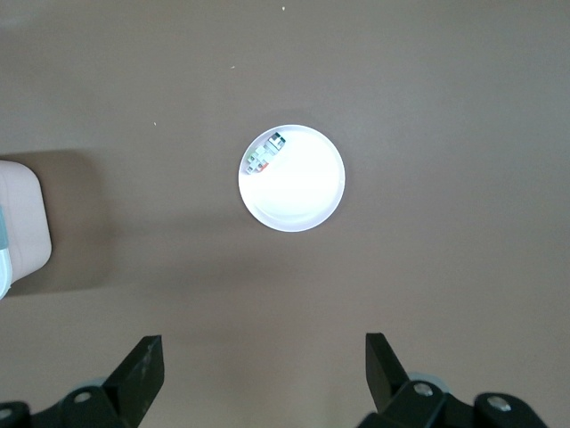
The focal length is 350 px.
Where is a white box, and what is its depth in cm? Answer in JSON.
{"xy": [28, 251], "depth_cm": 55.2}
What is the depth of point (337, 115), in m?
0.60
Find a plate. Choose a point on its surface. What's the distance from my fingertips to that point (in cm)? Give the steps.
Where the fingertips would meet: at (264, 341), depth ≈ 16.4 cm
Plate: at (296, 192), depth ≈ 61.2 cm
Ahead = object depth - fingertip depth = 61.2 - 16.4 = 44.8 cm
Right of the fingertips ≈ 2.7 cm
Down from the fingertips ≈ -10.1 cm
Total distance = √(ahead² + right² + down²) = √(44.8² + 2.7² + (-10.1)²) = 46.0 cm
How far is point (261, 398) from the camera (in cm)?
67.1
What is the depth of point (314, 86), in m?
0.59
